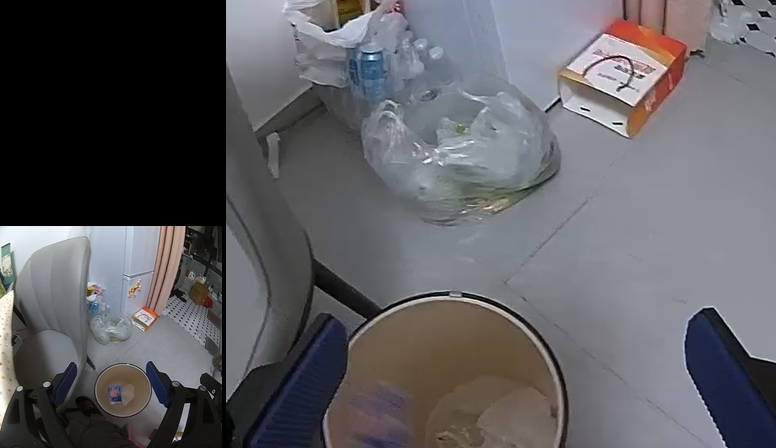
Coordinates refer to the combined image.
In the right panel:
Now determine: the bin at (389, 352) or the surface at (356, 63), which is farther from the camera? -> It's the surface at (356, 63).
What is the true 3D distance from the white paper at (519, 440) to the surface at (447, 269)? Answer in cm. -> Around 45.0 centimetres, point to point.
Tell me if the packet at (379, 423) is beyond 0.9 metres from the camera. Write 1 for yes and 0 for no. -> 0
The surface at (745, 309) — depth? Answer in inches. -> Depth: 32.2 inches.
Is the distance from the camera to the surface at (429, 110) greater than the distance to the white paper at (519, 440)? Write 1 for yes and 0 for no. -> 1
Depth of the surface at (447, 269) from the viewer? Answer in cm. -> Approximately 98.4 centimetres.
